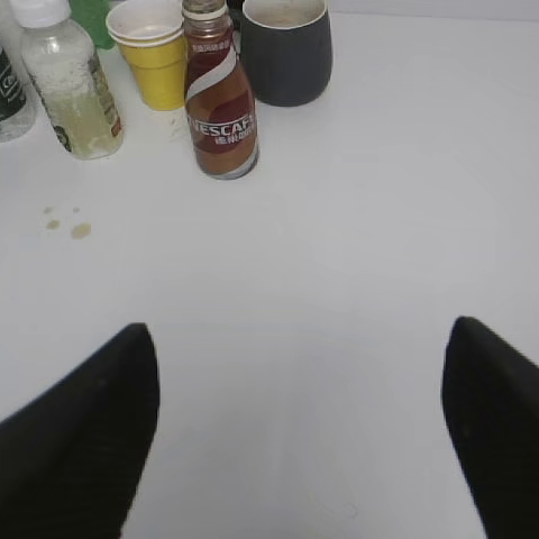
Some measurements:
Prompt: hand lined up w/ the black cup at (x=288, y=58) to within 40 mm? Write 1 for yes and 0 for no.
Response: 1

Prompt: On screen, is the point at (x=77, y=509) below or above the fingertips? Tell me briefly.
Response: The point at (x=77, y=509) appears below the fingertips in the image.

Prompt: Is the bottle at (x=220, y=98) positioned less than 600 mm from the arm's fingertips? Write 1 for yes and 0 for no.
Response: 1

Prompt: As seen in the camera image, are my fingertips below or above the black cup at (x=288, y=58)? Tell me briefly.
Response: The fingertips appear below the black cup at (x=288, y=58) in the camera image.

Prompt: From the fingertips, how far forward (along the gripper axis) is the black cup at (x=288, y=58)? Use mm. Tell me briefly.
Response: The black cup at (x=288, y=58): 419 mm.

